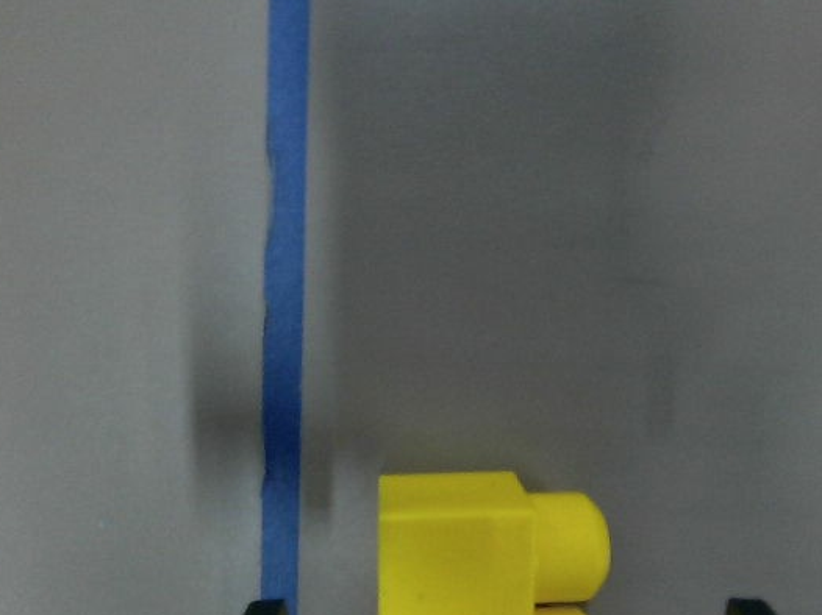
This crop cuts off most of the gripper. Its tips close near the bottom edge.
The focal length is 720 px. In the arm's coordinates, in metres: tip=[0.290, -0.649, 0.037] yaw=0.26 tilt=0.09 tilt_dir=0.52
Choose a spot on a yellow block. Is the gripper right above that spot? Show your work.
Yellow block: at (474, 548)
Going straight down, the gripper lands at: (503, 586)
Offset right in the image ≈ -0.007 m
Offset up in the image ≈ 0.010 m
Image right, in the arm's axes = (cos(yaw), sin(yaw)) = (cos(0.26), sin(0.26)) = (0.966, 0.257)
Image up, in the arm's axes = (-sin(yaw), cos(yaw)) = (-0.257, 0.966)
Move = offset right × image right + offset up × image up = -0.007 × (0.966, 0.257) + 0.010 × (-0.257, 0.966) = (-0.009, 0.008) m
New position = tip + move = (0.290, -0.649) + (-0.009, 0.008) = (0.281, -0.641) m
Length of the move = √((-0.009)² + 0.008²) = 0.012 m
Lined up (within 0.02 m)? 0.012 < 0.02, so yes
